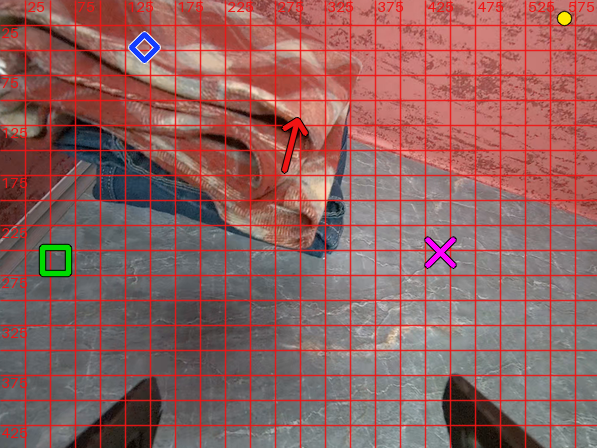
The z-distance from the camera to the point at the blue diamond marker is 17.4 centimetres.
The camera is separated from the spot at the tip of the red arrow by 16.4 centimetres.
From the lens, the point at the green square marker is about 22.6 centimetres away.
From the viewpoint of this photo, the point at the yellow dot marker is 32.0 centimetres away.
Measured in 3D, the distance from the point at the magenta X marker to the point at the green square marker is 37.3 centimetres.
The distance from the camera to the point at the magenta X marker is 33.5 centimetres.
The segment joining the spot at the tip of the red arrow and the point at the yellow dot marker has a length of 37.2 centimetres.
